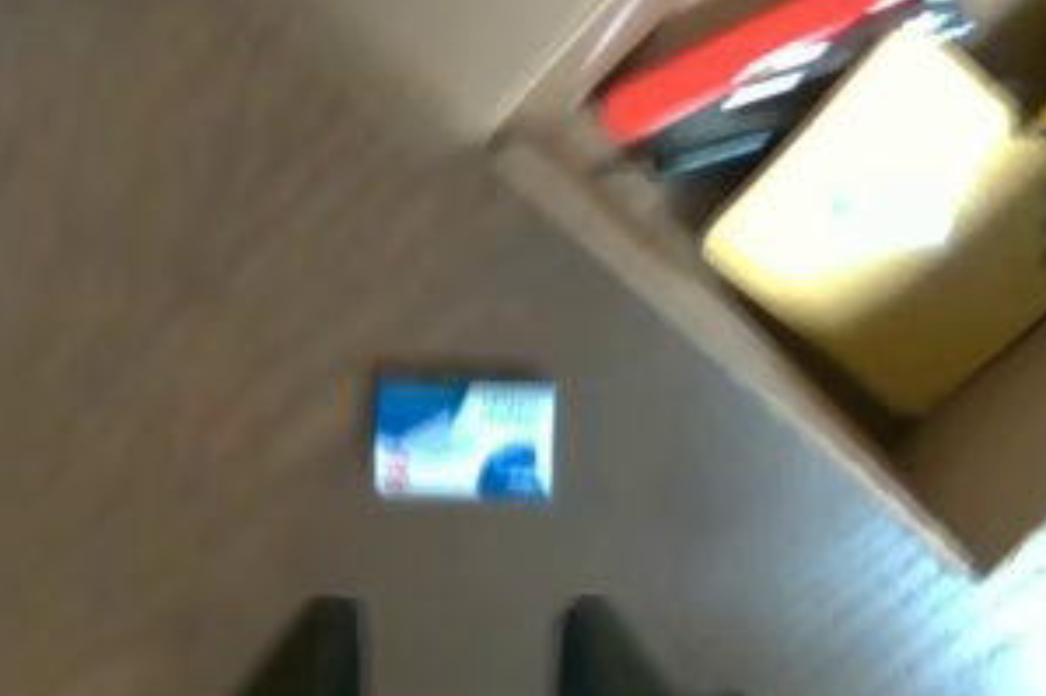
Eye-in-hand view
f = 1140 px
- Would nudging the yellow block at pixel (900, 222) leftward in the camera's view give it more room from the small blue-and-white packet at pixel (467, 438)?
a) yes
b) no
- b)
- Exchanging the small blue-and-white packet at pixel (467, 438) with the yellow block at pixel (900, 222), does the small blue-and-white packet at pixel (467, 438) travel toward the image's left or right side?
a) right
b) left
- a)
